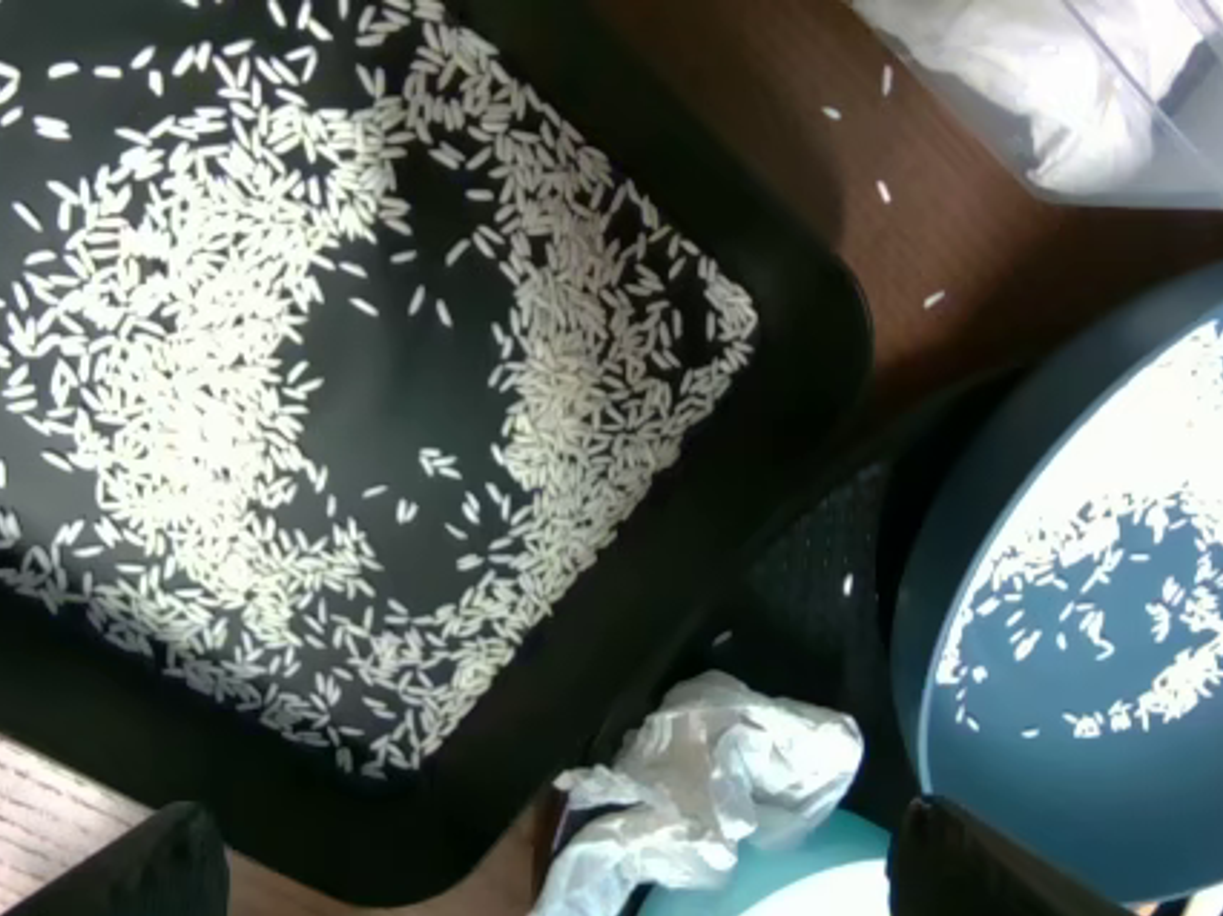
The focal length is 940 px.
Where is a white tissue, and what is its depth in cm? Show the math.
Position in the image: (736, 765)
Opposite edges: (631, 739), (714, 886)
Apparent size = √((714 − 631)² + (886 − 739)²) = 169 px
Physical size ≈ 4.5 cm
Distance from the camera = focal length × physical size / apparent size = 940 × 4.5 / 169 = 25.0 cm
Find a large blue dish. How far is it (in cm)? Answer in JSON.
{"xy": [1158, 814], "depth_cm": 29.9}
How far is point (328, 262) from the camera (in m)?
0.21
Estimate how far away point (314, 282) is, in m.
0.21
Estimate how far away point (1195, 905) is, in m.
0.34
